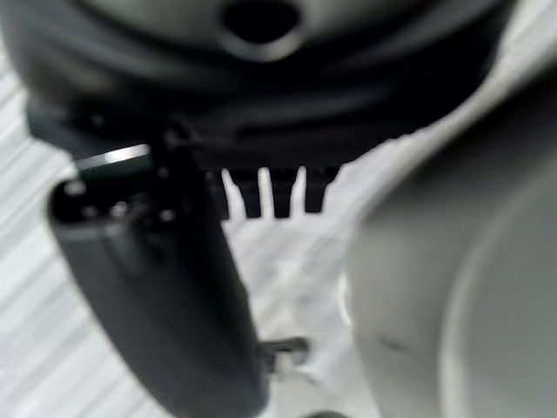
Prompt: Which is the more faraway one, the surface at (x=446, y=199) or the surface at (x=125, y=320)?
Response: the surface at (x=446, y=199)

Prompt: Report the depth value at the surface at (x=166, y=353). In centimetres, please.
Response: 6.9 cm

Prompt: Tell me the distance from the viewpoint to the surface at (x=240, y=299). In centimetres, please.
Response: 8.1 cm

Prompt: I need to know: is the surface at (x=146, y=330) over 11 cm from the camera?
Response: no

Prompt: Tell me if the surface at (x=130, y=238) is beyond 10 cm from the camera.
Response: no

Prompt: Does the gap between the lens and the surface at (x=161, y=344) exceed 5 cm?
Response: yes

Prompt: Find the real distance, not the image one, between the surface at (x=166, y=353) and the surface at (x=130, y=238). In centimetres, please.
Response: 3.6 cm

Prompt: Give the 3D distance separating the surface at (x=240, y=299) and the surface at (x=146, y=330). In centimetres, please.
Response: 2.6 cm

